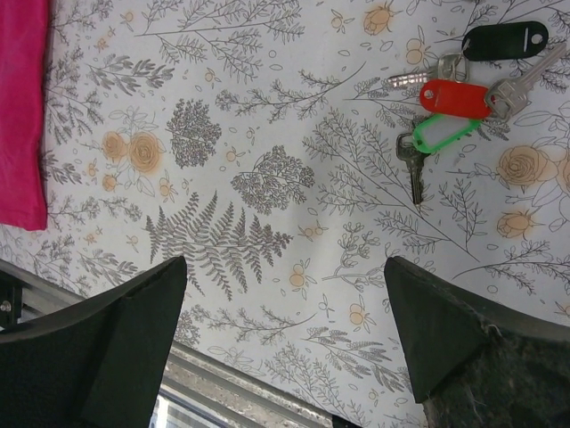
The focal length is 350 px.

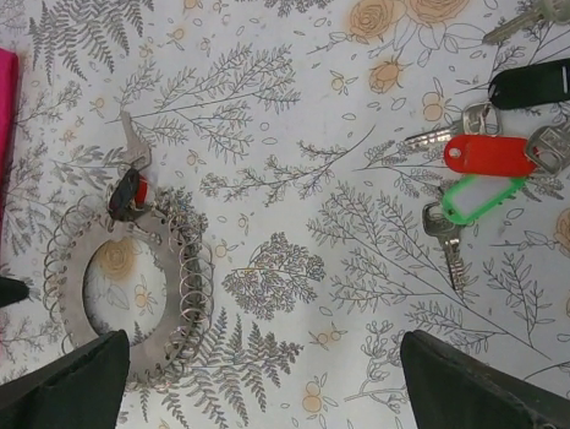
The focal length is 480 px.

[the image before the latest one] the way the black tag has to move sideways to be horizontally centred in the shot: left.
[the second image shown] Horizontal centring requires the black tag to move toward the left.
